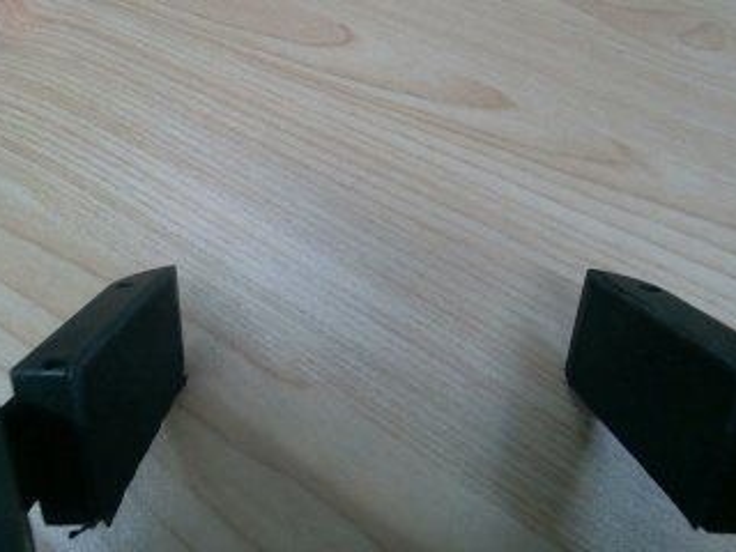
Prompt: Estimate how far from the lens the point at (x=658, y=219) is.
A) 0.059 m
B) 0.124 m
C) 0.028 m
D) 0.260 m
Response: B)

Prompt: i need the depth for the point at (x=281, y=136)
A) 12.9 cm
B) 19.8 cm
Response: A)

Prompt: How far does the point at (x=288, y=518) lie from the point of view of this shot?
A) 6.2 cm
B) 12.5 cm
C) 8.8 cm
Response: C)

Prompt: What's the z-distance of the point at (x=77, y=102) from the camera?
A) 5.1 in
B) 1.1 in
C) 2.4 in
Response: A)

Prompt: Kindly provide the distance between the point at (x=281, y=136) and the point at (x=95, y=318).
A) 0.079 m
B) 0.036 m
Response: A)

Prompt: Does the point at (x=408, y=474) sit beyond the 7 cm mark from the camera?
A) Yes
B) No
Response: A)

